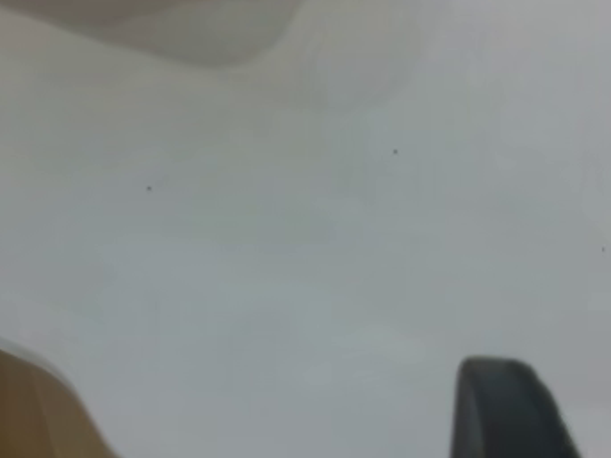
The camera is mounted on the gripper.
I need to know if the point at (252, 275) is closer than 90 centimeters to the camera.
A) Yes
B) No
A
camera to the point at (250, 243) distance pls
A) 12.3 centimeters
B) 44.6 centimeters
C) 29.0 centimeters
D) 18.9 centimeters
B
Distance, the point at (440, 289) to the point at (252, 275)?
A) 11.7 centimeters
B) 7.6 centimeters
B
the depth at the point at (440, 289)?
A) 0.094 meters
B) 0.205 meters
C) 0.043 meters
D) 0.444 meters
D
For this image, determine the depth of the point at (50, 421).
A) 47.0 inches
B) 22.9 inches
A
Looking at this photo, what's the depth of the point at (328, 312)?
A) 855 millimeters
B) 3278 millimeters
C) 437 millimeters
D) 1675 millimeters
C
